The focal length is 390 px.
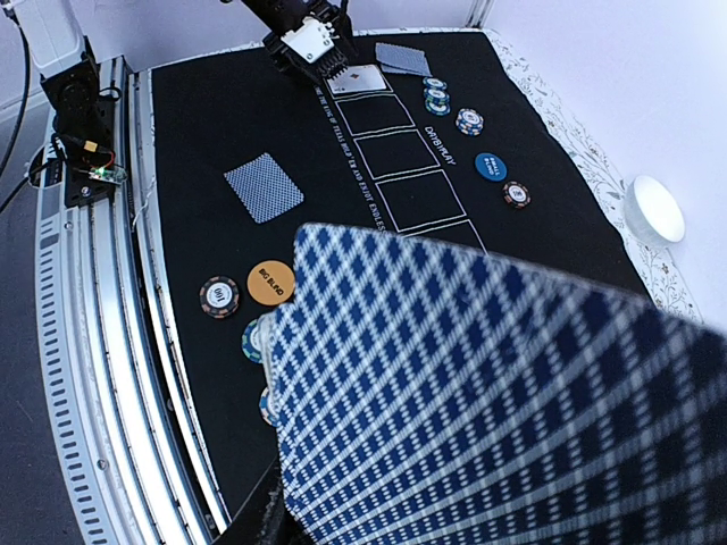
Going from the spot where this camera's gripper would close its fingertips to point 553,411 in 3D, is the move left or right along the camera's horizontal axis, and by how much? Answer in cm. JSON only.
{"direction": "right", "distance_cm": 1.8}

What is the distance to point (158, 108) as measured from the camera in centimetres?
45.6

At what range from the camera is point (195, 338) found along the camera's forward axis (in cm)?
34.4

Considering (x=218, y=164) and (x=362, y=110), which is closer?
(x=218, y=164)

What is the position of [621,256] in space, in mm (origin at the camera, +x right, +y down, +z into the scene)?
(376, -21, 483)

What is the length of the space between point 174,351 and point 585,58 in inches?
30.22

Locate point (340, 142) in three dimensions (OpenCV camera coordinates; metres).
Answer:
(-0.033, -0.163, 0.475)

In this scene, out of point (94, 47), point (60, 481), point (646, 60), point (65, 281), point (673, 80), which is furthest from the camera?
point (94, 47)

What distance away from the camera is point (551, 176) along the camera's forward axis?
0.52 meters

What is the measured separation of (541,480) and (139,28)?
732 millimetres

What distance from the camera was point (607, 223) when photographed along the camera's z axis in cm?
50.4

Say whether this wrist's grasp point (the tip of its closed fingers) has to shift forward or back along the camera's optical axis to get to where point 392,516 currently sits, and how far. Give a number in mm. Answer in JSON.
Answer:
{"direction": "back", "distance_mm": 44}

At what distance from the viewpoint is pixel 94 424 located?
0.947ft

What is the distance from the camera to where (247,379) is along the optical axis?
33.8 cm

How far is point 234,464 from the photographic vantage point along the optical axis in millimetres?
303

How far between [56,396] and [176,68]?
48.6 cm

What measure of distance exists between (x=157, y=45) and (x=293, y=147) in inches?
14.35

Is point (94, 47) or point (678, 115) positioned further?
point (94, 47)

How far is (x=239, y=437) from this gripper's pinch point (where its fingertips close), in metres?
0.27

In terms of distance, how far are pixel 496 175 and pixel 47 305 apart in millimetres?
580

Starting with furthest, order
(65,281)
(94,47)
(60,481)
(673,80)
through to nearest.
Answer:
(94,47) → (673,80) → (65,281) → (60,481)

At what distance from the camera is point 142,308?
354mm

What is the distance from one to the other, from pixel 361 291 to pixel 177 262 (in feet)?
1.24

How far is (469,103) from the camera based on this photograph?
55.8cm

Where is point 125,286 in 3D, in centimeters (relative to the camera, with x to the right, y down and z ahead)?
(-25.3, 1.7, 35.3)

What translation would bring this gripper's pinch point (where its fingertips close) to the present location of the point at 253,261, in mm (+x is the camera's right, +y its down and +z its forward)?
(-117, -61, 294)

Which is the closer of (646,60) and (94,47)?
(646,60)
